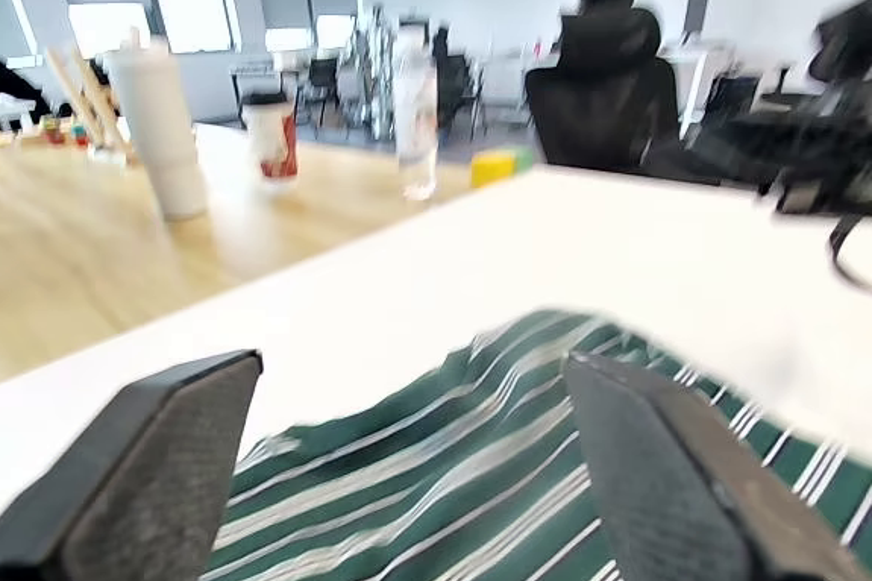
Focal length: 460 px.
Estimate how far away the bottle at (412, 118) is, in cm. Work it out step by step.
Real size ≈ 5.8 cm
Opposite edges: (395, 118), (436, 118)
Size in the image = 436 − 395 = 41 px
Depth = focal length × real size / size in the image = 460 × 5.8 / 41 = 65.1 cm
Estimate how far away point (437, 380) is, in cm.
29.8
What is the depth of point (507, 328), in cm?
34.4
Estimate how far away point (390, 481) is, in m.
0.232
